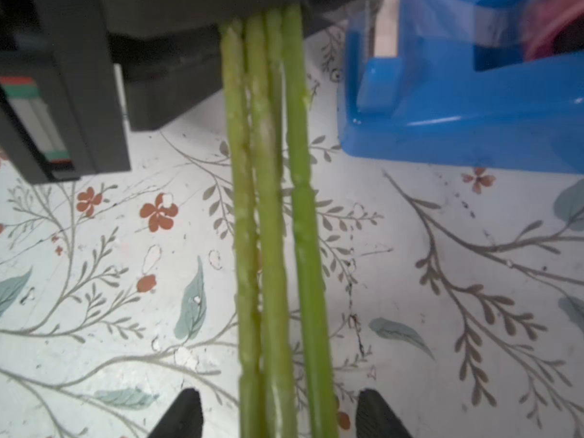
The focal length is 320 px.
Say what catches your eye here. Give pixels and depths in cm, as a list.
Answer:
- table (20,292): 14.6 cm

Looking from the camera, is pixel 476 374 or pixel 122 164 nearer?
pixel 122 164

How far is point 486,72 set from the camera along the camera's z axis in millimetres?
101

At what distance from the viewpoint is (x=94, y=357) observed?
0.138 meters

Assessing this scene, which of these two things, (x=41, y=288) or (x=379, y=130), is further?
(x=41, y=288)

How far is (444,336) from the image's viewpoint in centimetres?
12.4

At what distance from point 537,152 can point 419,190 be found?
39mm

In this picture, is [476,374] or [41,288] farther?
[41,288]

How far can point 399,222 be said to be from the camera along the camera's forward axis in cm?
13.1

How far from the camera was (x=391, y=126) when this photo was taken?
0.370ft

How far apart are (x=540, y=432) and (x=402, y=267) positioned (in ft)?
0.228

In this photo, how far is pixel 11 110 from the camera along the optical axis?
0.066 metres

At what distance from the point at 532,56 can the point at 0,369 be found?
9.26 inches

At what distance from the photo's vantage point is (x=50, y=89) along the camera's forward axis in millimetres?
62

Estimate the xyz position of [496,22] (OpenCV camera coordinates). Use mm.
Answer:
(65, -58, 106)

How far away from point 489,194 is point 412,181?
29 mm

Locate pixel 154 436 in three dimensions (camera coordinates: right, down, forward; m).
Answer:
(-0.032, 0.046, 0.072)

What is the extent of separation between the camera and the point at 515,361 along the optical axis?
0.393 ft
